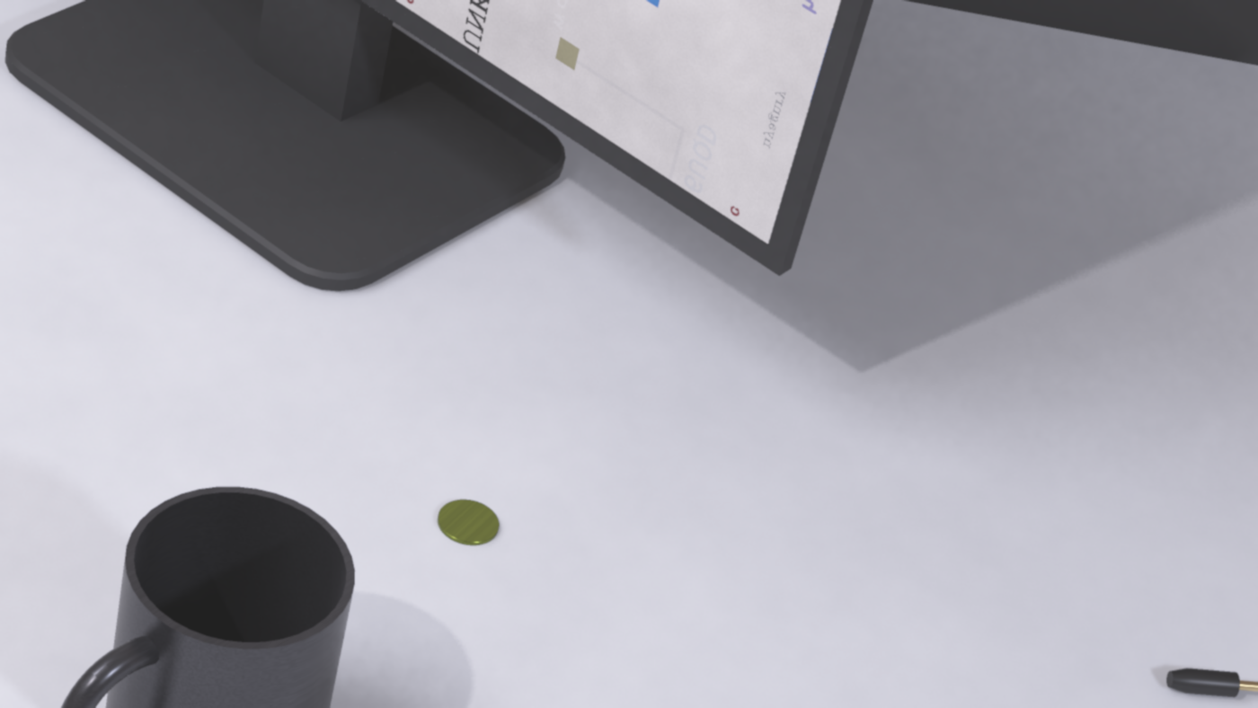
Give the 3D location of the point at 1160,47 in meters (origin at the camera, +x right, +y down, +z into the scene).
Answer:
(0.281, -0.162, 1.501)

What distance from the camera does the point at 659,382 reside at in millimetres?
1204

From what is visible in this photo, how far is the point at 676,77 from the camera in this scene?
1129mm

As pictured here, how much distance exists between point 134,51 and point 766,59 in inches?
13.43

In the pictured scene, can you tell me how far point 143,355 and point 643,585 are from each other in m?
0.226

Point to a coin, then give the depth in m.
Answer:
(468,522), 1.111 m

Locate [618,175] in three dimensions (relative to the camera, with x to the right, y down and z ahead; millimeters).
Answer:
(-5, -82, 1312)

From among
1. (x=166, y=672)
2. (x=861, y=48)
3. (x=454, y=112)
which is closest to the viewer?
(x=166, y=672)

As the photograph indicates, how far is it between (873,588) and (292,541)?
0.262m

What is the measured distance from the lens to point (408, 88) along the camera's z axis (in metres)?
1.314

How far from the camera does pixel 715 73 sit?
1.115 metres

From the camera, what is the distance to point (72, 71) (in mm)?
1271

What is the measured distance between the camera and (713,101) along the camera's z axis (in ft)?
3.681

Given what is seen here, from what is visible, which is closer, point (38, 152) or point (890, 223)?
point (38, 152)

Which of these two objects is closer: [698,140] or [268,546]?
[268,546]

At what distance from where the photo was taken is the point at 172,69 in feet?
4.224

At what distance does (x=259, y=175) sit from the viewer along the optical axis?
4.069 ft

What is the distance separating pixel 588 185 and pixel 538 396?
0.509 feet
